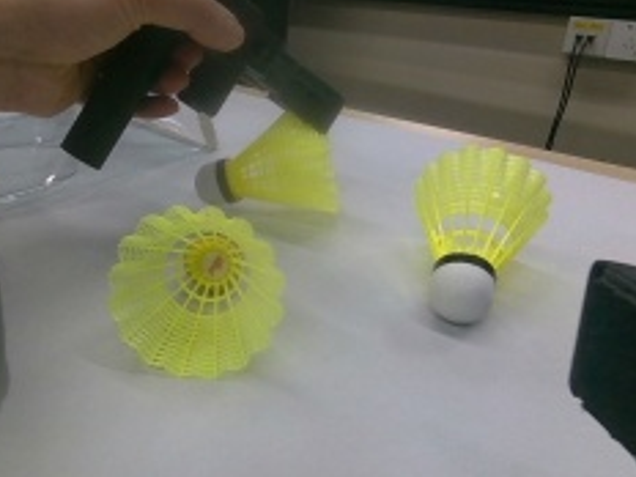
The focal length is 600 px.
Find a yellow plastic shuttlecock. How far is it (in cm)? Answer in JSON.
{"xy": [198, 278], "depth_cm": 26.0}
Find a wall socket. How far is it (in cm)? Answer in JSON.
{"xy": [620, 37], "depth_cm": 134.2}
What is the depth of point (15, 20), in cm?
23.6
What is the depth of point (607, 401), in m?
0.09
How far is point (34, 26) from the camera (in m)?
0.24
